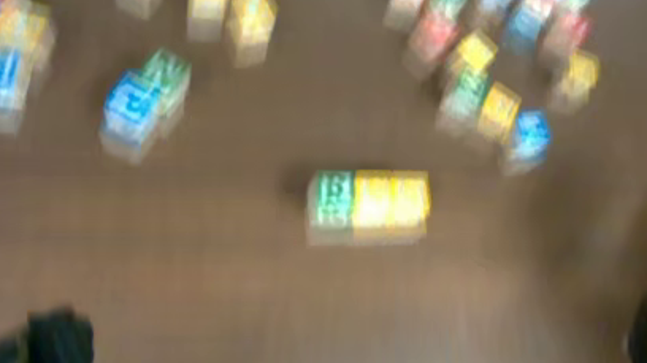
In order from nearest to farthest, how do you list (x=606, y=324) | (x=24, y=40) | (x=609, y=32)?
(x=24, y=40) → (x=606, y=324) → (x=609, y=32)

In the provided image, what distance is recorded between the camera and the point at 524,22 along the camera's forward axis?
52.7cm

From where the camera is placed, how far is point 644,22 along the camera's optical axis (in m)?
0.609

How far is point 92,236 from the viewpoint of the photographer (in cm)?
37.0

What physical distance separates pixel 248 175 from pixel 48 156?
0.145 meters

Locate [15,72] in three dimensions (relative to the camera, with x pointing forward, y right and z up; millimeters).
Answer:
(369, -219, 78)

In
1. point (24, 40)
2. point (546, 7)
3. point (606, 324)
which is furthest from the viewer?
point (546, 7)

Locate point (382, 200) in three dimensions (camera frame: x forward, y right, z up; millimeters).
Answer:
(400, 46, -14)

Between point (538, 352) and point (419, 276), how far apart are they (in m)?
0.116

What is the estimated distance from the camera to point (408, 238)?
1.402 feet

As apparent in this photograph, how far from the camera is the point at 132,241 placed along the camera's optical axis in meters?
0.375

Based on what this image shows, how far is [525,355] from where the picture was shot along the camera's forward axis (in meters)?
0.417

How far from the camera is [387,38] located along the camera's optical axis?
49.9cm

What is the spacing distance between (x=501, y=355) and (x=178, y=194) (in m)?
0.283

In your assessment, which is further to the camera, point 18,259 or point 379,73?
point 379,73

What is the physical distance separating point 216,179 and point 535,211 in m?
0.286

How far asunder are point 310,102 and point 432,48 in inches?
5.24

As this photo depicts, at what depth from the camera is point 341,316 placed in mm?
392

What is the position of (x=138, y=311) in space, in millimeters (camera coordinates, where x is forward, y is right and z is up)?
(360, -125, -88)

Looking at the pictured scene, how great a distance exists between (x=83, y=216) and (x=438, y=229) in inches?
10.86

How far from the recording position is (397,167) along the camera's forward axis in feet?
1.472

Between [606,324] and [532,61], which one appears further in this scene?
[532,61]

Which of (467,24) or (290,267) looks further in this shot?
(467,24)
